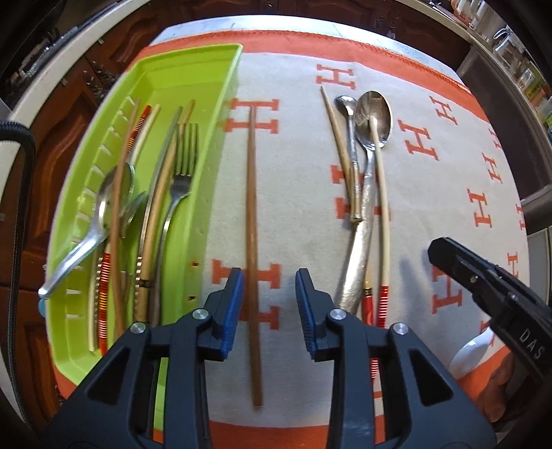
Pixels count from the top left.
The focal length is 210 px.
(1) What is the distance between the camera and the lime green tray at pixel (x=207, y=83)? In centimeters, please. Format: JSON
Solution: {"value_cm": 18.6}
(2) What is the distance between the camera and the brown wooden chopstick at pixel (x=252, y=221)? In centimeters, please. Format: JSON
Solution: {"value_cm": 14.3}
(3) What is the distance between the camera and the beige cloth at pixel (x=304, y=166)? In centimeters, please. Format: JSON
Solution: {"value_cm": 16.2}
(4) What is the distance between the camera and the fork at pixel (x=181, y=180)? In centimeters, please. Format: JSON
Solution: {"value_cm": 14.9}
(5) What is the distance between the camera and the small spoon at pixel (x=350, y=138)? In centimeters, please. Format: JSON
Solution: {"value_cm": 16.6}
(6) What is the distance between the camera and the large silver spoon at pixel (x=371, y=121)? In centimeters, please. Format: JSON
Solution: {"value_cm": 16.4}
